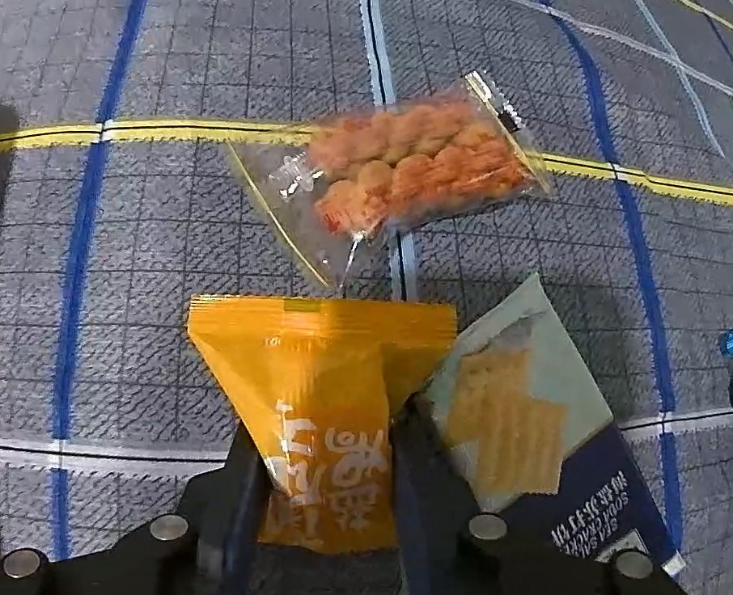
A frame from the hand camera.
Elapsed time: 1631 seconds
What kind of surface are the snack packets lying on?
A grey checked fabric
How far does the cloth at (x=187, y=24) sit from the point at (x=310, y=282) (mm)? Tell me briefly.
About 125 mm apart.
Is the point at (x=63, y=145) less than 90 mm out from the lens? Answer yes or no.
no
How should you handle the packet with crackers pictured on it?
Gently, to avoid crushing the contents
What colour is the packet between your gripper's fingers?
Orange-yellow
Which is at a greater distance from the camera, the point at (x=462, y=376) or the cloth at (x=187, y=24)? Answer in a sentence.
My answer is the cloth at (x=187, y=24).
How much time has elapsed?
1631 seconds
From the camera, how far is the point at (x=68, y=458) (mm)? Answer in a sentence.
The camera is 117 mm from the point at (x=68, y=458).
